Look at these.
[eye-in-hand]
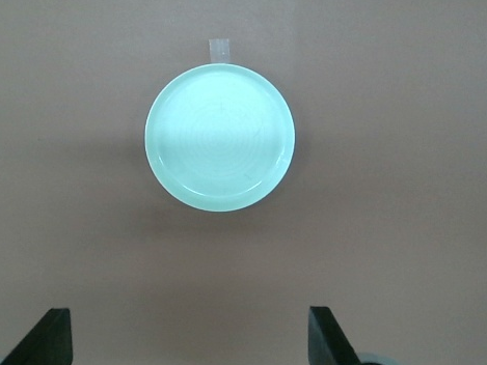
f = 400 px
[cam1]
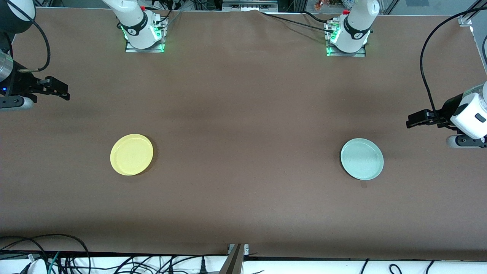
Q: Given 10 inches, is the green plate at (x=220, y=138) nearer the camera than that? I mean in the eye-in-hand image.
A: No
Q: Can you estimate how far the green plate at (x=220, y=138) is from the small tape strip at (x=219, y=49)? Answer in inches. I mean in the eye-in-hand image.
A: Around 4.3 inches
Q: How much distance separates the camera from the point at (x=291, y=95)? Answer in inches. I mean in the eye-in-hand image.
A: Around 19.8 inches
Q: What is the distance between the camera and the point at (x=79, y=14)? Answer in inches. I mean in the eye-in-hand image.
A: Around 17.7 inches
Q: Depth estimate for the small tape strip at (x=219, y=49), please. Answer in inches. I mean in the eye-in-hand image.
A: Around 18.8 inches
